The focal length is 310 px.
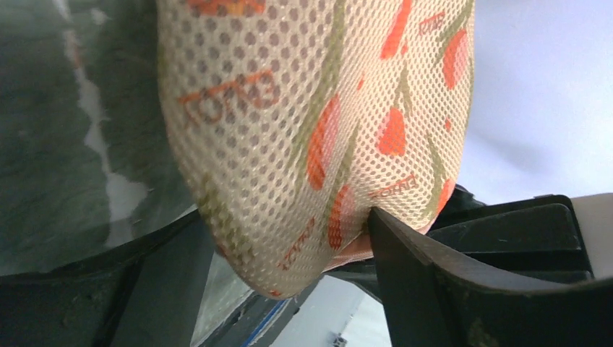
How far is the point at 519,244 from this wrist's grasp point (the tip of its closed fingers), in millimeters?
113

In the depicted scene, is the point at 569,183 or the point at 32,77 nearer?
the point at 32,77

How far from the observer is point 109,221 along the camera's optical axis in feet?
0.390

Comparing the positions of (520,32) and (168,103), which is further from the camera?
(520,32)

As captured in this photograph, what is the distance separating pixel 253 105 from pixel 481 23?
645 millimetres

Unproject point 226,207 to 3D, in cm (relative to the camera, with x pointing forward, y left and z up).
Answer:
(8.3, 2.1, -0.9)

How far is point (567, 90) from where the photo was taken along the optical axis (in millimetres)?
538

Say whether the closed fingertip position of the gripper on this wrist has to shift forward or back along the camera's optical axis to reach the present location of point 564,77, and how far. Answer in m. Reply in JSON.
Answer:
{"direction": "forward", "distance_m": 0.383}

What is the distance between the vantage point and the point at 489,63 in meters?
0.582

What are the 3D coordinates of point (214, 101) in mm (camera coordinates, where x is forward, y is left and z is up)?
(71, 21, 17)

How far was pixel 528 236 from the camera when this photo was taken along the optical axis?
0.152 metres

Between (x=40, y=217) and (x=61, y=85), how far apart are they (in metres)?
0.042

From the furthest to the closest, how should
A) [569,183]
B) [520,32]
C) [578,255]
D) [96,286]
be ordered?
[569,183], [520,32], [578,255], [96,286]

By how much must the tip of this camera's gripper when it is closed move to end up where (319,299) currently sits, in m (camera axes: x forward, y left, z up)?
(0.287, -0.026, -0.157)

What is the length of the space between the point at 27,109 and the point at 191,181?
52 mm

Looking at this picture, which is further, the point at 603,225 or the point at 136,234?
the point at 603,225

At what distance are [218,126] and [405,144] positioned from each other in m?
0.091

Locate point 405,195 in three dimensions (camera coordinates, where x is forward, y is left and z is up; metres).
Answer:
(0.143, -0.046, -0.009)

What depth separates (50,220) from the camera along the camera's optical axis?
0.100 m

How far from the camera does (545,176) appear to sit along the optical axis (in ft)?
2.003

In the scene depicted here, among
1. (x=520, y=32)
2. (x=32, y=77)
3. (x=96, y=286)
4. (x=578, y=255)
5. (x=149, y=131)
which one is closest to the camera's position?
(x=96, y=286)

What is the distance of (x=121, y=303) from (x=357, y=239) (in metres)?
0.096

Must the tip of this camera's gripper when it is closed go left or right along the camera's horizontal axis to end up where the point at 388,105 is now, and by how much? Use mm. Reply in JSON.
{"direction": "right", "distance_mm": 40}

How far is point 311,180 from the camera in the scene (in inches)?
3.99

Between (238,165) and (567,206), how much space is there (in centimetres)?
16.6

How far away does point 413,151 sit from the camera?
14.2 cm

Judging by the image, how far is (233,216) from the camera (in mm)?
85
